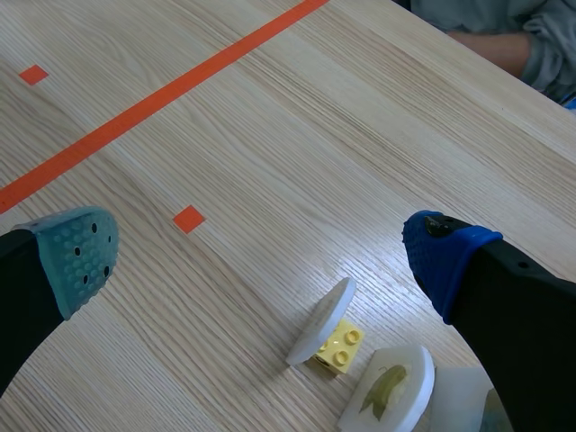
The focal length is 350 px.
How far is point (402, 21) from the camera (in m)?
0.441
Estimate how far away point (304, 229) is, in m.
0.300
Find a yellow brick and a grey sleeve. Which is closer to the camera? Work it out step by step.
Yellow brick: pixel (337, 355), depth ≈ 23.8 cm
Grey sleeve: pixel (551, 67), depth ≈ 57.0 cm
Comparison: 23.8 < 57.0
Answer: yellow brick
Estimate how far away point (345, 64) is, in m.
0.393
